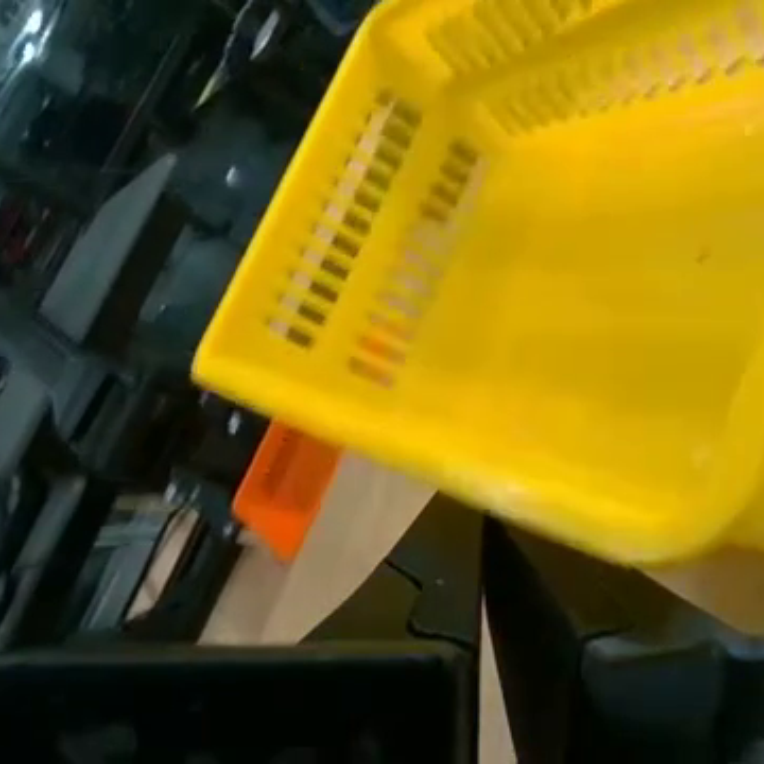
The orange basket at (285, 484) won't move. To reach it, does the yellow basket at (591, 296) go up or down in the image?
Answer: down
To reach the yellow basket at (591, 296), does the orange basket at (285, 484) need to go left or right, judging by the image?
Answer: right
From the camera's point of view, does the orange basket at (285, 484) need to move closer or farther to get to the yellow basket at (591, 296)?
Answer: closer
